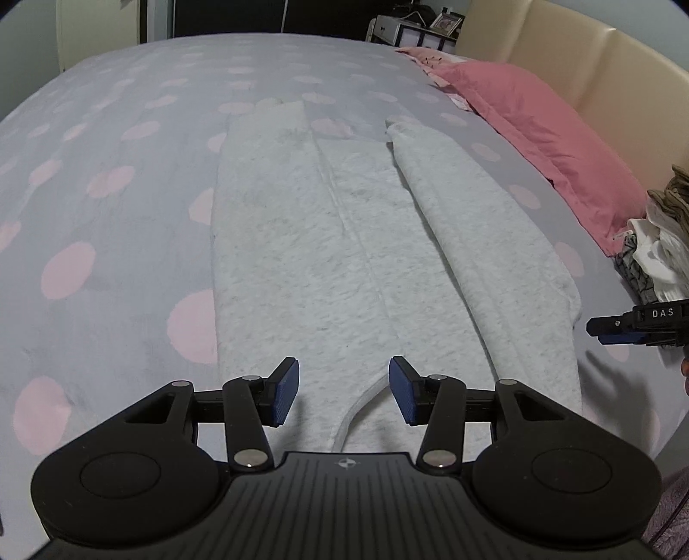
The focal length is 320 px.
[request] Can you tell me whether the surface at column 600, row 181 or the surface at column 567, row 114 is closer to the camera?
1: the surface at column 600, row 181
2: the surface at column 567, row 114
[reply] 1
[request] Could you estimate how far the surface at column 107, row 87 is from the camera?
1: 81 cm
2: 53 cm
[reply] 2
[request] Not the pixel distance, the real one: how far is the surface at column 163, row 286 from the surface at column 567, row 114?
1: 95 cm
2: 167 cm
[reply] 1
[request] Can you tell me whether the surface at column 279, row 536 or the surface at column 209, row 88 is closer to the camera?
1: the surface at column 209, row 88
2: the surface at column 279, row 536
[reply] 2
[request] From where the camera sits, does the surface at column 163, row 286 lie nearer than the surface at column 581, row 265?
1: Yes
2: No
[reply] 1
